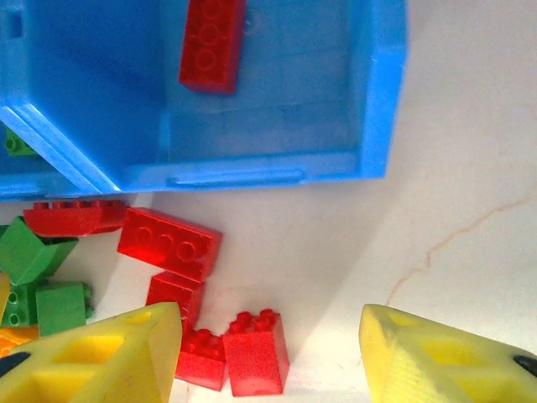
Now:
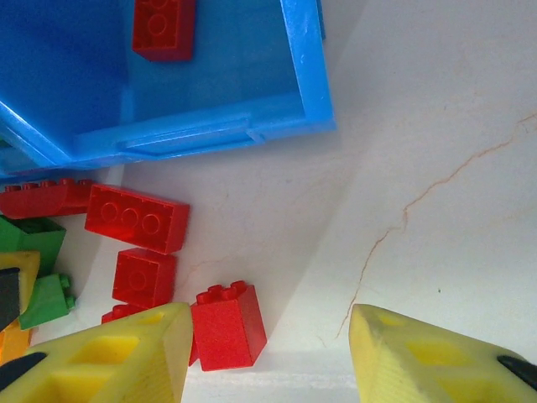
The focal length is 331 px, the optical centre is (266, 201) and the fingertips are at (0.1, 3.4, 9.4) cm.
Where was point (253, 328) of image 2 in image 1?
[281, 357]
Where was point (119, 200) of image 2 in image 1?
[154, 225]
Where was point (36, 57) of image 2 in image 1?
[93, 89]
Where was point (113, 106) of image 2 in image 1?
[153, 133]
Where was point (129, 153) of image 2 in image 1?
[177, 186]
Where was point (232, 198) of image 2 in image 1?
[264, 230]
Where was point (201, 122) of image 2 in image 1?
[256, 167]
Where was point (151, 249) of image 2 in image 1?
[184, 276]
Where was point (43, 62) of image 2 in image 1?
[98, 94]
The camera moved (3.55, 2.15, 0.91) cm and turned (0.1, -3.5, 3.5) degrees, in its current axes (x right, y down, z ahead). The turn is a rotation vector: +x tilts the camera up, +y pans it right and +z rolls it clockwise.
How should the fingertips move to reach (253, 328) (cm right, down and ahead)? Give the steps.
In image 1: (281, 357)
Lens distortion: small
Without the rotation = (281, 357) rotated by (-0.1, 3.5, -3.5) degrees = (311, 357)
Shift in x = 311 − 253 = 58 px
Pixels from centre = 311 − 266 = 45 px
Depth = (focal length × move right − pixels from centre × move ahead) / shift = (331 × 3.55 − 45 × 0.91) / 58 = (1175.05 − 40.95) / 58 = 1134.1 / 58 = 19.6 cm
Right of the camera = (x − centre x) × depth / focal length = (253 − 266) × 19.6 / 331 = -0.8 cm
Down from the camera = (y − centre y) × depth / focal length = (328 − 201) × 19.6 / 331 = 7.5 cm
Offset = (right, down, depth) − fingertips = (-0.8, 7.5, 19.6) − (0.1, 3.4, 9.4) = (-0.9, 4.1, 10.2) cm
Is that point where the fingertips would close? no
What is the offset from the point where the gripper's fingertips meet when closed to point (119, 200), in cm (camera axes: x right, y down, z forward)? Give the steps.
In image 1: (154, 225)
Lens distortion: small
Without the rotation = (154, 225) rotated by (-0.1, 3.5, -3.5) degrees = (178, 231)
Shift in x = 178 − 119 = 59 px
Pixels from centre = 178 − 266 = -88 px
Depth = (focal length × move right − pixels from centre × move ahead) / shift = (331 × 3.55 − (-88) × 0.91) / 59 = (1175.05 − (-80.08)) / 59 = 1255.13 / 59 = 21.3 cm
Right of the camera = (x − centre x) × depth / focal length = (119 − 266) × 21.3 / 331 = -9.5 cm
Down from the camera = (y − centre y) × depth / focal length = (200 − 201) × 21.3 / 331 = -0.1 cm
Offset = (right, down, depth) − fingertips = (-9.5, -0.1, 21.3) − (0.1, 3.4, 9.4) = (-9.6, -3.5, 11.9) cm
Is that point where the fingertips would close? no
